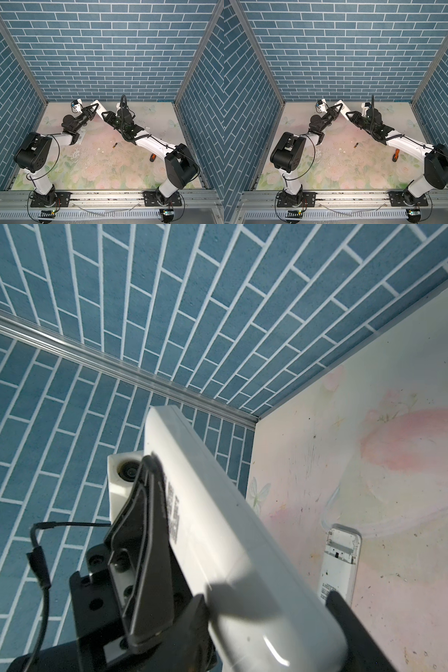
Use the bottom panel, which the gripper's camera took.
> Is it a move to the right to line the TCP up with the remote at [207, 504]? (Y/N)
N
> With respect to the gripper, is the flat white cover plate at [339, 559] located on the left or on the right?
Hmm, right.
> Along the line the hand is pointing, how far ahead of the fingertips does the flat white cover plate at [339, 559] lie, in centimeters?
Roughly 19.6 centimeters ahead of the tips.
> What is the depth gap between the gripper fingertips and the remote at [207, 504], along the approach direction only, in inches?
Approx. 0.6 inches.
